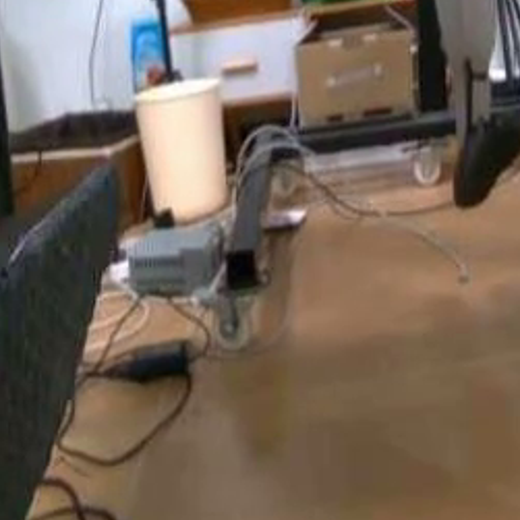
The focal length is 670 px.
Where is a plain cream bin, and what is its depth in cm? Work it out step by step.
Pixel: (181, 117)
Endpoints: (146, 158), (221, 146)
Apparent size = sqrt((221 - 146)^2 + (158 - 146)^2) = 76 px
Actual size ≈ 20.4 cm
Depth = focal length * actual size / apparent size = 670 * 20.4 / 76 = 179.8 cm
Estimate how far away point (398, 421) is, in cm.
94.1
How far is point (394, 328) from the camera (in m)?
1.187
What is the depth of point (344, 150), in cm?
184.7
